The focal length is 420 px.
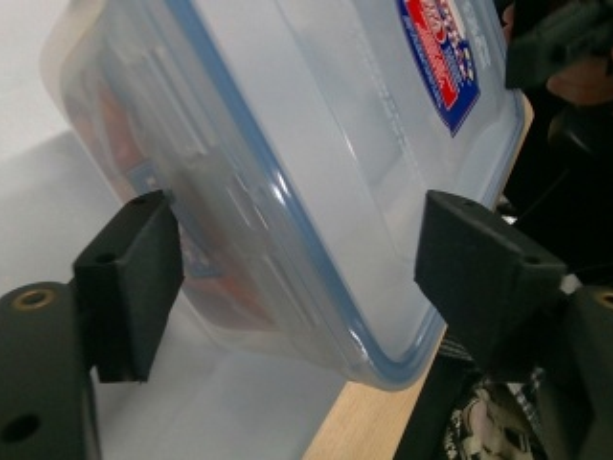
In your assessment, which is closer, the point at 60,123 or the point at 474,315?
the point at 474,315

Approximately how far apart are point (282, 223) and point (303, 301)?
0.030 metres

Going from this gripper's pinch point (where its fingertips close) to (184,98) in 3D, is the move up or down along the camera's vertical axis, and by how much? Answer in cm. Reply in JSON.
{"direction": "up", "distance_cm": 2.6}

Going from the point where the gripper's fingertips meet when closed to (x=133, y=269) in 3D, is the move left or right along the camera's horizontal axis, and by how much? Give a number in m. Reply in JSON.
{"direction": "left", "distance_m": 0.030}

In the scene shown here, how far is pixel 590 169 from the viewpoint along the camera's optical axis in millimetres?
386

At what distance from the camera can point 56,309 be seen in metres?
0.061

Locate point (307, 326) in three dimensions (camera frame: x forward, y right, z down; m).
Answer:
(0.113, 0.000, 0.026)

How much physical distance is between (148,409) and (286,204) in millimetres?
83

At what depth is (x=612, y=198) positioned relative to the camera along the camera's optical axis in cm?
39.0

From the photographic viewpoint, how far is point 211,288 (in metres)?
0.118

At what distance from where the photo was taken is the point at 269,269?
4.06 inches

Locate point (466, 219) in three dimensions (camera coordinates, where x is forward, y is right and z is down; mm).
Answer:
(94, 35, -2)

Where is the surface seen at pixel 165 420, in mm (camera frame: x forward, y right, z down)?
(123, -43, 58)

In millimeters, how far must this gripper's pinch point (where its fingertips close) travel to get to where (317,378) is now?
75

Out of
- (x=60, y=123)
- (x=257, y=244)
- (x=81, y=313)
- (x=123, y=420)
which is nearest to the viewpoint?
(x=81, y=313)

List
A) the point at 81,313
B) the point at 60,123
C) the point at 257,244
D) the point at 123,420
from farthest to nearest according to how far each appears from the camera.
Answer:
the point at 60,123
the point at 123,420
the point at 257,244
the point at 81,313

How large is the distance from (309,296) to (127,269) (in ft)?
0.165

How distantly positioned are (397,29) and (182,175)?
0.120 meters

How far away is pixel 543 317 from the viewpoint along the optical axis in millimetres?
83

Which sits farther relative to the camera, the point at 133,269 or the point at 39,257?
the point at 39,257

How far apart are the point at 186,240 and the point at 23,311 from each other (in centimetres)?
4.8

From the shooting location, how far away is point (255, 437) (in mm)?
138

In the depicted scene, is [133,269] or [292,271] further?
[292,271]

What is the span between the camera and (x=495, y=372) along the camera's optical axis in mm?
87

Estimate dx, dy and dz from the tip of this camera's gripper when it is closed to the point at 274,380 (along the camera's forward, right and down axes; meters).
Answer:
(0.038, -0.012, 0.053)

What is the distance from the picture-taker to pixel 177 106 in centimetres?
7.7

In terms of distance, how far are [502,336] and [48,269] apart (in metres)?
0.121
